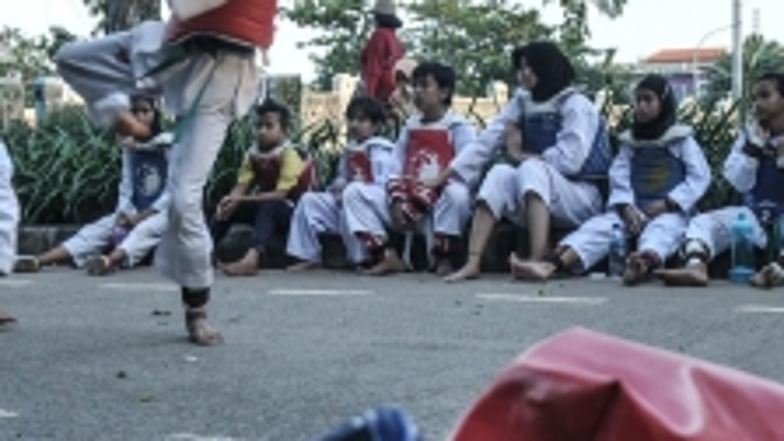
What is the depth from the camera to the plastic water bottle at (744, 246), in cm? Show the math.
Edge pixels: (748, 209), (745, 284)
Real size parallel to the image plane ≈ 40.4 cm
Apparent size = √((748 − 745)² + (284 − 209)²) = 75 px
Focal length ≈ 1590 px
Depth = focal length × real size / apparent size = 1590 × 40.4 / 75 = 856.5 cm
